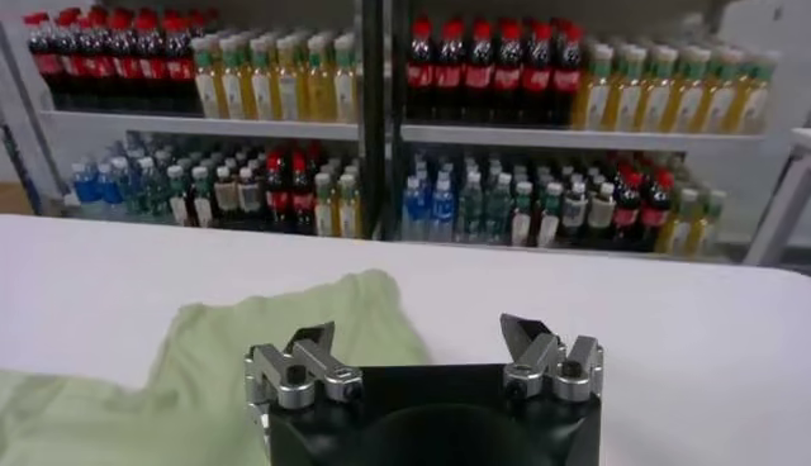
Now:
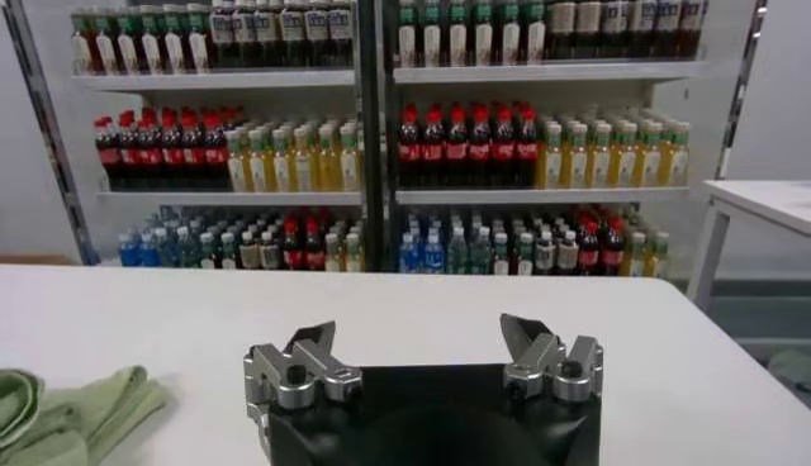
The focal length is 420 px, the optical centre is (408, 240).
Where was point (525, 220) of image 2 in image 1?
[552, 168]
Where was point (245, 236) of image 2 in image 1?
[220, 172]
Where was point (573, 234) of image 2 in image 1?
[610, 188]
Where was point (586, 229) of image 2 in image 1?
[625, 182]
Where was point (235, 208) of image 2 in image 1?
[208, 137]
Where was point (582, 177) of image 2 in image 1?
[630, 118]
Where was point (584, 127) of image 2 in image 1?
[642, 53]
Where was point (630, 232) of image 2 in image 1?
[678, 188]
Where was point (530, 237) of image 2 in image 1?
[558, 188]
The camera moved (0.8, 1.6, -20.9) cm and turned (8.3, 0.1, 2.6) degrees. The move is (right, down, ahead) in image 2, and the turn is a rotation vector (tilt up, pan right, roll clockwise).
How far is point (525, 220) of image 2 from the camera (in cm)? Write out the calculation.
In image 1: (552, 168)
Lens distortion: small
With the camera's turn undone = (552, 168) rotated by (-8.3, -0.1, -2.6) degrees = (547, 223)
Shift in x = 547 - 525 = 22 px
Pixels from centre = 547 - 408 = 139 px
Depth = (focal length * move right - pixels from centre * move ahead) / shift = (420 * 0.8 - 139 * (-20.9)) / 22 = (336 - (-2905.1)) / 22 = 3241.1 / 22 = 147.3 cm
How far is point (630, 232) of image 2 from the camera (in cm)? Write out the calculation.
In image 1: (678, 188)
Lens distortion: small
With the camera's turn undone = (678, 188) rotated by (-8.3, -0.1, -2.6) degrees = (673, 237)
Shift in x = 673 - 630 = 43 px
Pixels from centre = 673 - 408 = 265 px
Depth = (focal length * move right - pixels from centre * move ahead) / shift = (420 * 0.8 - 265 * (-20.9)) / 43 = (336 - (-5538.5)) / 43 = 5874.5 / 43 = 136.6 cm
